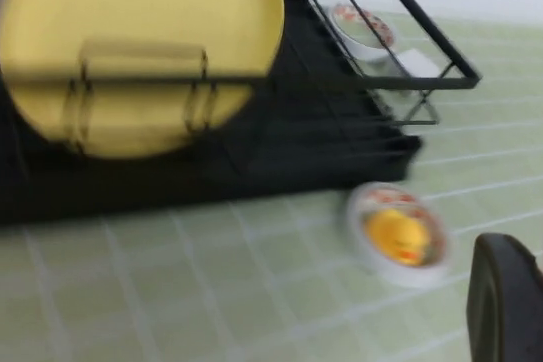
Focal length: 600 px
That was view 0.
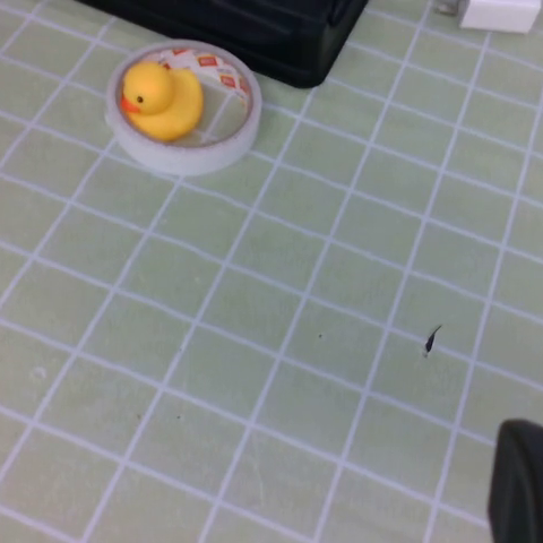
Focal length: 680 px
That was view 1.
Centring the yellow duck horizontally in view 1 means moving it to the right.
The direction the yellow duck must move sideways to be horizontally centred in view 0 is left.
